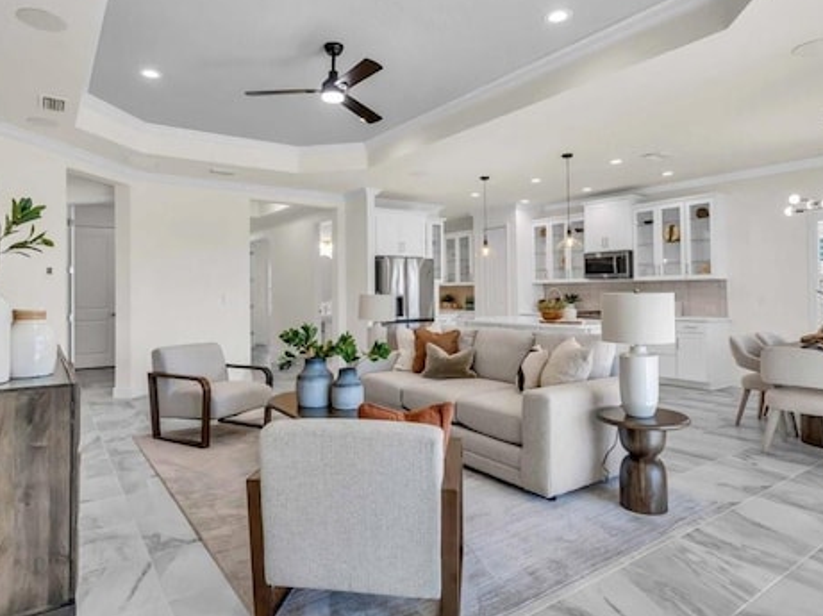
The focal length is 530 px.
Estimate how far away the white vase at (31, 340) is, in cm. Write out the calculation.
Endpoints: (33, 309), (33, 378)
Physical span ≈ 29.3 cm
Span in pixels = 378 − 309 = 69 px
Depth = focal length × physical span / span in pixels = 530 × 29.3 / 69 = 225.1 cm
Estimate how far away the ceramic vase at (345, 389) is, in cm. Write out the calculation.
Endpoints: (347, 366), (347, 412)
Physical span ≈ 29.2 cm
Span in pixels = 412 − 366 = 46 px
Depth = focal length × physical span / span in pixels = 530 × 29.2 / 46 = 336.4 cm
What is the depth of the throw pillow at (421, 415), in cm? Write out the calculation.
Endpoints: (359, 406), (450, 438)
Physical span ≈ 37.4 cm
Span in pixels = √((450 − 359)² + (438 − 406)²) = 96 px
Depth = focal length × physical span / span in pixels = 530 × 37.4 / 96 = 206.5 cm
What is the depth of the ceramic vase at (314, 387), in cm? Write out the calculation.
Endpoints: (314, 357), (314, 411)
Physical span ≈ 34.4 cm
Span in pixels = 411 − 357 = 54 px
Depth = focal length × physical span / span in pixels = 530 × 34.4 / 54 = 337.6 cm
